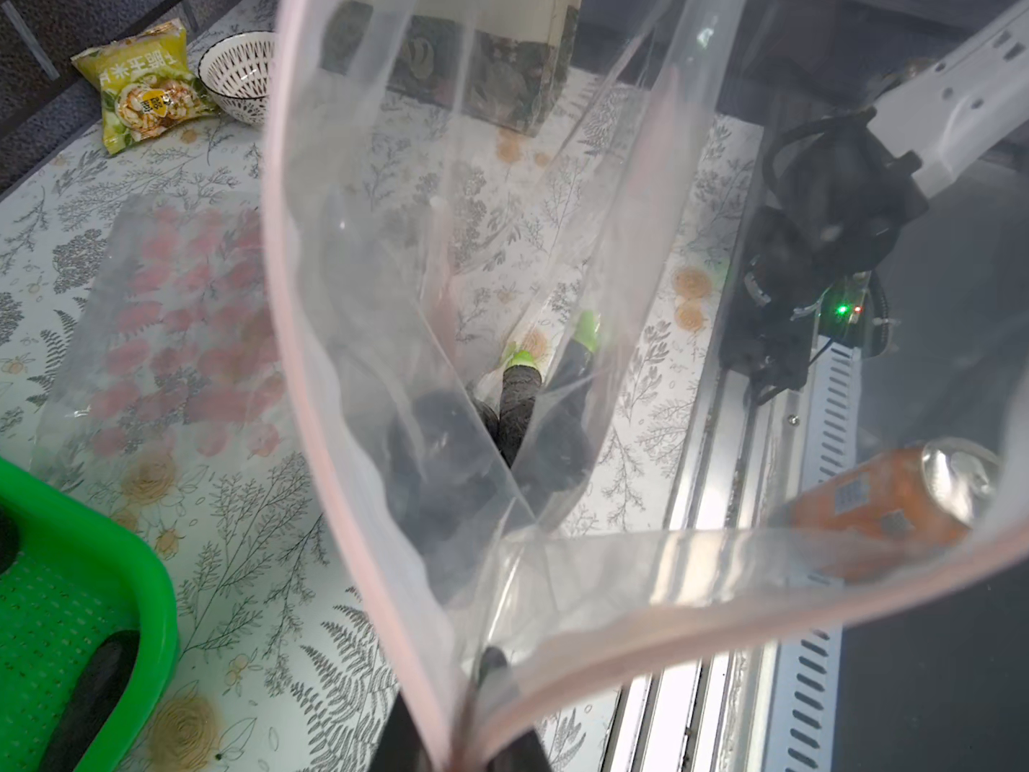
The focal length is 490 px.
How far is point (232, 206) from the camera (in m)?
0.505
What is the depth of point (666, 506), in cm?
37.9
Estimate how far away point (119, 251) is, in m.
0.475
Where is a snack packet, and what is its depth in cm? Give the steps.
Position in the image: (142, 79)
Endpoints: (102, 101), (188, 67)
Apparent size = √((188 - 102)² + (101 - 67)²) = 92 px
Real size ≈ 9.4 cm
Distance = focal length · real size / apparent size = 490 · 9.4 / 92 = 50.1 cm
